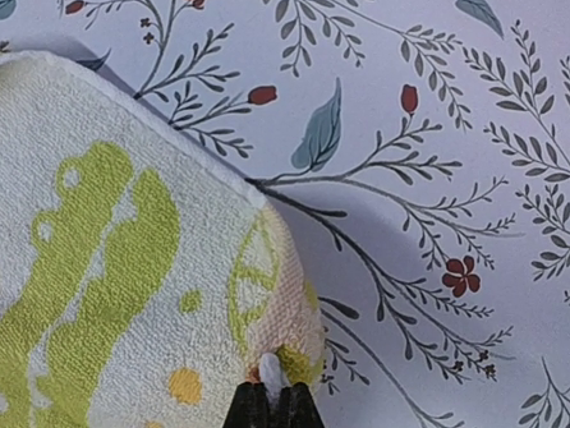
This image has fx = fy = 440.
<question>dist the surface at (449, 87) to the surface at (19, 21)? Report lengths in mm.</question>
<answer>171 mm</answer>
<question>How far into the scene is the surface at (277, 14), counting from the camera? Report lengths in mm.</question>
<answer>142 mm</answer>
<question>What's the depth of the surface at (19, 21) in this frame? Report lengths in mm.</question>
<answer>143 mm</answer>
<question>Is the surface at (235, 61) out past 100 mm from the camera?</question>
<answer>Yep</answer>
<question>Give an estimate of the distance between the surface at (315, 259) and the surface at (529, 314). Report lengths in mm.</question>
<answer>84 mm</answer>
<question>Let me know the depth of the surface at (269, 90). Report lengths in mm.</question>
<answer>142 mm</answer>
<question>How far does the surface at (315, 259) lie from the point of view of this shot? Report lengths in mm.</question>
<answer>143 mm</answer>
